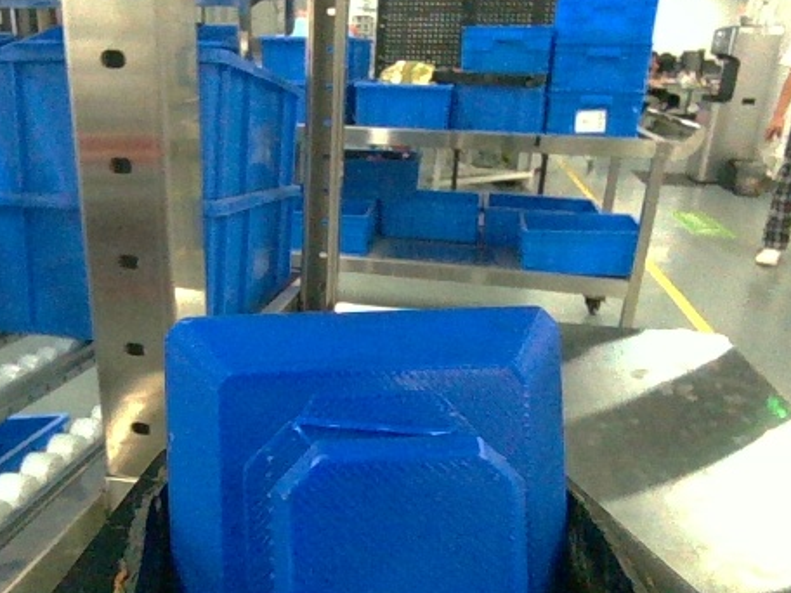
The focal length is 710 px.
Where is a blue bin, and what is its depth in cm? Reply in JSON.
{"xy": [365, 458], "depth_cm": 6.7}
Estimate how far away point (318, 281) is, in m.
1.064
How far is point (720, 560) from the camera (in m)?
0.544
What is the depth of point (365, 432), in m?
0.071
